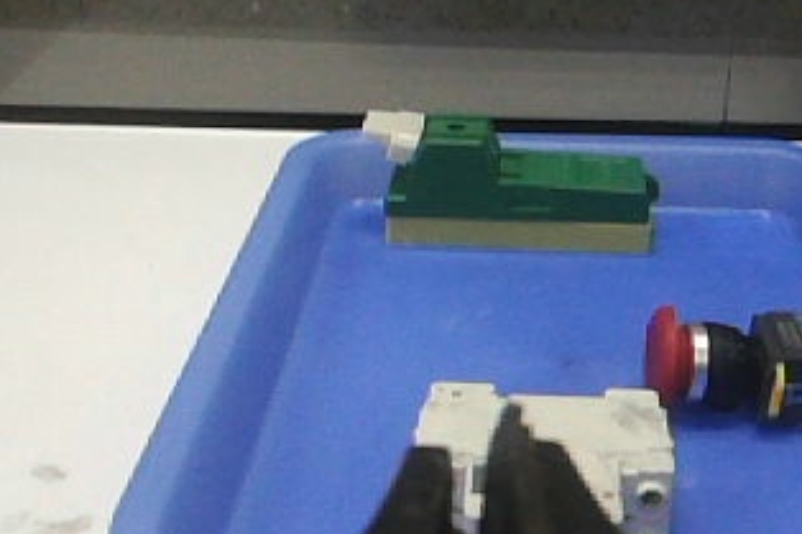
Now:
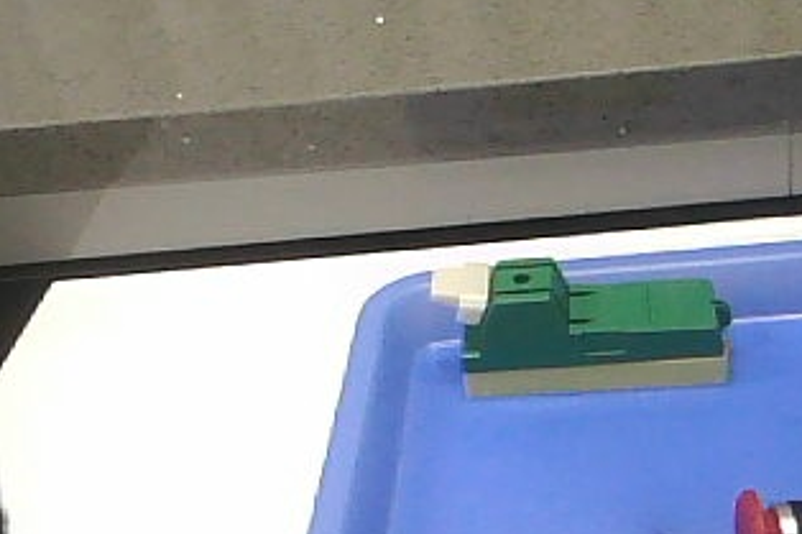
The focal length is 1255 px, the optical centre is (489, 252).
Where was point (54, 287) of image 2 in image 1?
out of view
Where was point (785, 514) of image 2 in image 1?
[698, 332]
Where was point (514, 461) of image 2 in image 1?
[428, 296]
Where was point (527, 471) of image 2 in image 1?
[440, 305]
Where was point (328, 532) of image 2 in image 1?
[232, 313]
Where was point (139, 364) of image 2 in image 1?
[51, 191]
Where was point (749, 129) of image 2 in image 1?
[692, 43]
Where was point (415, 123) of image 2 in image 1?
out of view
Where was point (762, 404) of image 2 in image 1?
[680, 274]
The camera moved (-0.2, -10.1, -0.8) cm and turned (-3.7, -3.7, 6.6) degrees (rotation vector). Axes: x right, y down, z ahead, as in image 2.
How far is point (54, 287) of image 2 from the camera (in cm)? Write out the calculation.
In image 1: out of view, so can't triangulate
Depth by eye ≈ 69.9 cm
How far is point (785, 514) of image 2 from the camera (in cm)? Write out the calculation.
In image 1: (698, 332)
Lens distortion: small
Corrected for the turn = (698, 332) rotated by (3.7, 3.7, -6.6) degrees = (785, 222)
Parallax in y = 222 − 514 = -292 px
Pixels from centre = 222 − 252 = -30 px
Depth = (focal length × move down − pixels from centre × move ahead) ÷ parallax = (1255 × (-10.1) − (-30) × (-0.8)) ÷ (-292) = (-12675.5 − 24) ÷ (-292) = -12699.5 ÷ (-292) = 43.5 cm
